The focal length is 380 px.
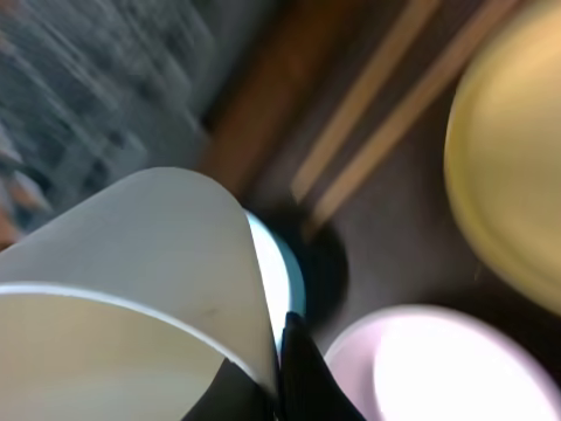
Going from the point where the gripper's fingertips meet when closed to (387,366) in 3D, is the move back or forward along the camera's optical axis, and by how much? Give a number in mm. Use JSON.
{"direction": "forward", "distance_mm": 134}

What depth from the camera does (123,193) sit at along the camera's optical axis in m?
0.11

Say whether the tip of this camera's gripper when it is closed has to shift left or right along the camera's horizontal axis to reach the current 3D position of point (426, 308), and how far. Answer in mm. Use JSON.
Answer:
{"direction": "right", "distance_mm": 95}

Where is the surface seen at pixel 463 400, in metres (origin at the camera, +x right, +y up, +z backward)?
(0.102, -0.106, -0.214)

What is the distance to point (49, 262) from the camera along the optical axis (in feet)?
0.23

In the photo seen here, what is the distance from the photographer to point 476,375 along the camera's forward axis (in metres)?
0.21

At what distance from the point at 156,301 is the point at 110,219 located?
34 mm

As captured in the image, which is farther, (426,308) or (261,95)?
(261,95)

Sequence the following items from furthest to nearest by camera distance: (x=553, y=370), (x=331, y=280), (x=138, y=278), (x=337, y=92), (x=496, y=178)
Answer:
(x=337, y=92)
(x=331, y=280)
(x=496, y=178)
(x=553, y=370)
(x=138, y=278)

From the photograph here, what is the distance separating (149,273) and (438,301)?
0.21 metres

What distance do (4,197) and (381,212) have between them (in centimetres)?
34.5

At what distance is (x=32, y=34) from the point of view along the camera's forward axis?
52.0 cm

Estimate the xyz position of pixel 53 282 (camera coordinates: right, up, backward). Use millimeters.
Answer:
(-39, -12, -63)

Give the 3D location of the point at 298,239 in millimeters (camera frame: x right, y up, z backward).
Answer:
(14, -22, -293)

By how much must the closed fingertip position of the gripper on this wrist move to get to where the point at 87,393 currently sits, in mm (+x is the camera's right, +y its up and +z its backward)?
(-53, -19, -13)

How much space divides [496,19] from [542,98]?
0.06 metres

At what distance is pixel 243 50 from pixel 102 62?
0.687 feet

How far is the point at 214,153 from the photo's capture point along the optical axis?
14.03 inches

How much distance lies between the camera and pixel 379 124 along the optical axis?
275mm

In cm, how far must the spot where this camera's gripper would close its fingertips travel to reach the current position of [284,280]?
14.6

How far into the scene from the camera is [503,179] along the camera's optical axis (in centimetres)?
22.9

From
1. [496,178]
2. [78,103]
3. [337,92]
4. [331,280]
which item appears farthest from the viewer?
[78,103]

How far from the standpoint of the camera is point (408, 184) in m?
0.26

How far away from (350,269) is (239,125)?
0.17 m

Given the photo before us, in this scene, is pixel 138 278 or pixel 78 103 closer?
pixel 138 278

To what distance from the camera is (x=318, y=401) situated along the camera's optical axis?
59 millimetres

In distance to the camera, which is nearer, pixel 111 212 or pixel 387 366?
pixel 111 212
